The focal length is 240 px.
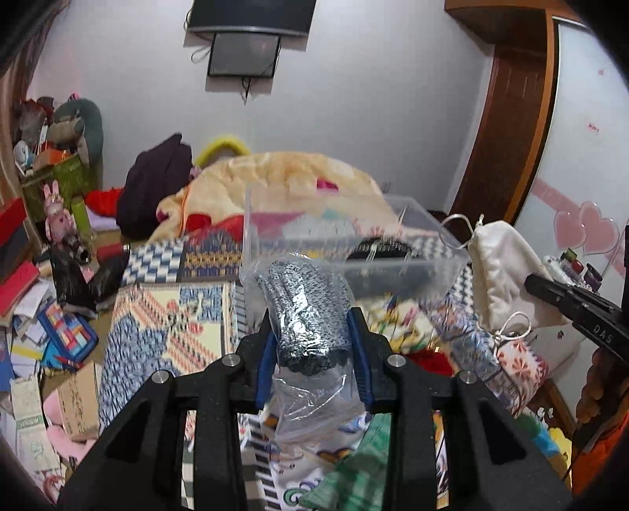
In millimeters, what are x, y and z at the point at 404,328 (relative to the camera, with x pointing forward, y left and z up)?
(201, -81, -67)

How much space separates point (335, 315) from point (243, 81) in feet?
5.106

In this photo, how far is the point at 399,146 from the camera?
5.670 ft

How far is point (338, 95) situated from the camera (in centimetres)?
136.5

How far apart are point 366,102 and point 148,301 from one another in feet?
5.726

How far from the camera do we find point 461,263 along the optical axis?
24.5 centimetres

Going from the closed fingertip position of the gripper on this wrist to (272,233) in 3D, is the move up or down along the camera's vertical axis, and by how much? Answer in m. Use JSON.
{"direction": "up", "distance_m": 0.065}

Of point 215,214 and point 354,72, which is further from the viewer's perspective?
point 354,72

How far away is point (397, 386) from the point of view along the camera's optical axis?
2.61 inches

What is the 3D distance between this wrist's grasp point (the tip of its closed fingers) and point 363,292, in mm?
112

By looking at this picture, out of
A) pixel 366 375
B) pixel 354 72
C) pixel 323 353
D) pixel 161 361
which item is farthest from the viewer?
pixel 354 72

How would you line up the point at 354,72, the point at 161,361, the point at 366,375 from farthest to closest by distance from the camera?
the point at 354,72, the point at 161,361, the point at 366,375

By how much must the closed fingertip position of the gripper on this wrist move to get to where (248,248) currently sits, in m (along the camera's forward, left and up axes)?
(0.065, 0.055, 0.039)

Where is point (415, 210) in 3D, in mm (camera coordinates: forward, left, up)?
(348, -156, 68)

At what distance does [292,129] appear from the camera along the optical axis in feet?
4.708

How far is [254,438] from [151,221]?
0.733 meters

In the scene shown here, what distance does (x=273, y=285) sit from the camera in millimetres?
117

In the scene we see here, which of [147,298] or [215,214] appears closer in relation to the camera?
[147,298]

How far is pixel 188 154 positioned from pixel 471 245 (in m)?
0.952

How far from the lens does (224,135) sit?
132.1 cm

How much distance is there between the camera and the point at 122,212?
599 mm

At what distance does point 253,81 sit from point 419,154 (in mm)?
1438

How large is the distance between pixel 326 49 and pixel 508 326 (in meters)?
1.687

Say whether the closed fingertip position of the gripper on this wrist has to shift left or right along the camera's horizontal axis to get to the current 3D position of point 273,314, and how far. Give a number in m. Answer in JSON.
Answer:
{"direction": "left", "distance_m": 0.019}

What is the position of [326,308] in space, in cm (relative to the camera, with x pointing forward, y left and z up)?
(11.2, -0.6, -2.6)

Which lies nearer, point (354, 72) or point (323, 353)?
point (323, 353)

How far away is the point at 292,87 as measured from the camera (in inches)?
49.42
